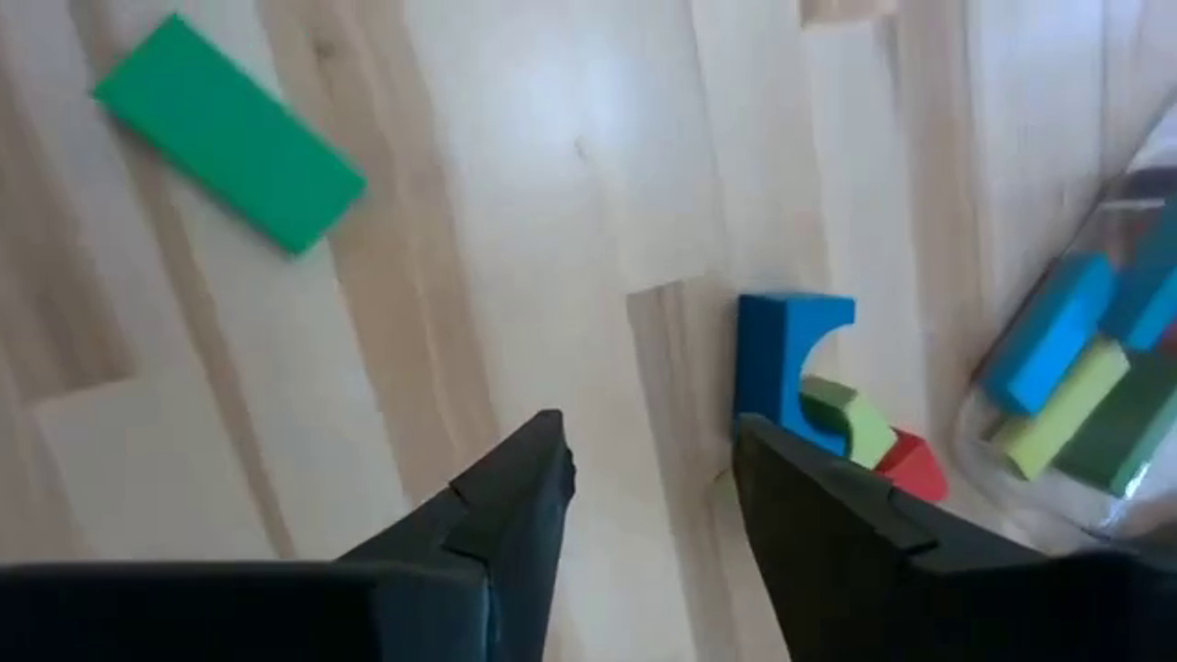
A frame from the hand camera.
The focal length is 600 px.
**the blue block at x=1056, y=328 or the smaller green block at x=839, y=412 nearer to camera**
The smaller green block.

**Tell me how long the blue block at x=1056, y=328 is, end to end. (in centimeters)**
8.2 cm.

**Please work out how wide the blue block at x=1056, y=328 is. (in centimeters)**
2.9 cm.

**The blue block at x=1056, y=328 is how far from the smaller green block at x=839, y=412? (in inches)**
4.9 in.

